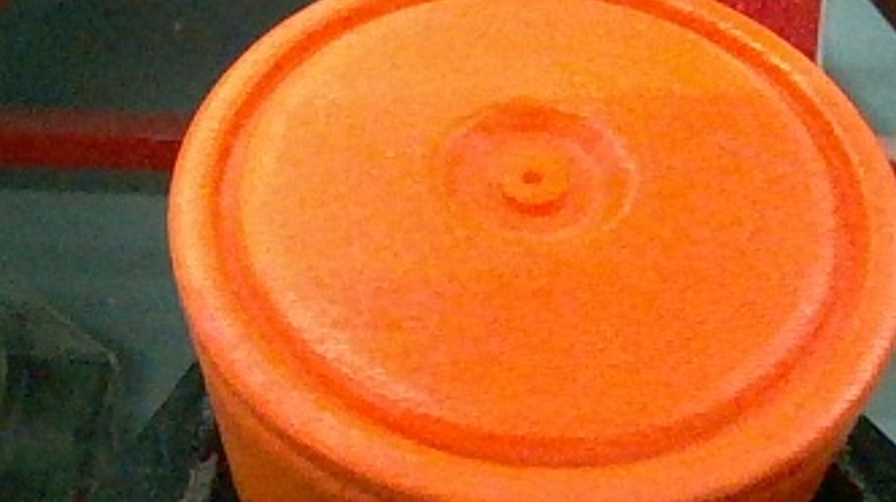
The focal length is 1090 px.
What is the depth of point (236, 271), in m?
0.063
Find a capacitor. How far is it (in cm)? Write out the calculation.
Location: (535, 263)
Edges: (201, 365), (886, 365)
Span in pixels = 886 − 201 = 685 px
Real span ≈ 3.9 cm
Depth = focal length × real span ÷ span in pixels = 1090 × 3.9 ÷ 685 = 6.2 cm
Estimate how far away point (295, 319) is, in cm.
6.2
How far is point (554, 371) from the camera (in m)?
0.061
